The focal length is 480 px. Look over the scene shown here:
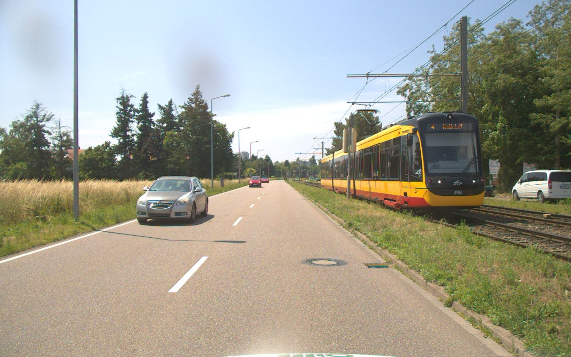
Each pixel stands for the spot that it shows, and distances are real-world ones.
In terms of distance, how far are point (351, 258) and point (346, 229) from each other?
16.7 feet

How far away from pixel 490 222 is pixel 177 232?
31.3 feet

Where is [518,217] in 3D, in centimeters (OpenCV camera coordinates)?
(818, 144, 1719)

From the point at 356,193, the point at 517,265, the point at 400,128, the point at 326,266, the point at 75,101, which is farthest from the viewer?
the point at 356,193

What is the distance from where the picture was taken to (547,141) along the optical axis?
1368 inches

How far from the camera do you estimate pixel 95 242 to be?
11.3 m

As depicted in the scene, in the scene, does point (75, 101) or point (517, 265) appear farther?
point (75, 101)

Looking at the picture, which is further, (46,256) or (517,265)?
(46,256)

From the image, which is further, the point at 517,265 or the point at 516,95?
the point at 516,95

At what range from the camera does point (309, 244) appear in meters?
11.2

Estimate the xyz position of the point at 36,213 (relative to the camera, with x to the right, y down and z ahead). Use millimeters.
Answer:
(-7433, 1064, 14062)

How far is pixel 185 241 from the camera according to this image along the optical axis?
11671 mm

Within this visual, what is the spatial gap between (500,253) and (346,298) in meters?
2.74

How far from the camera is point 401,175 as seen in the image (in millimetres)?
17985

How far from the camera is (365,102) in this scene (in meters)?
30.1

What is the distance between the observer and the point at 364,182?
25.2m

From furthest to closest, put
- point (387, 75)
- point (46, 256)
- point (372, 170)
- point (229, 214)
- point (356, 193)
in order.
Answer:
point (387, 75) > point (356, 193) > point (372, 170) > point (229, 214) > point (46, 256)

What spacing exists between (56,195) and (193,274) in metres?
10.2

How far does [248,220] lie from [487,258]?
1100cm

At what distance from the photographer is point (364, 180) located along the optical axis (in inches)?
993

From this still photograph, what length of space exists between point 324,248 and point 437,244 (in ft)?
8.27

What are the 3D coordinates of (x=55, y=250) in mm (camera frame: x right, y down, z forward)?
(-4956, 1496, 10148)

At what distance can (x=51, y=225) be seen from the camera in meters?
13.9
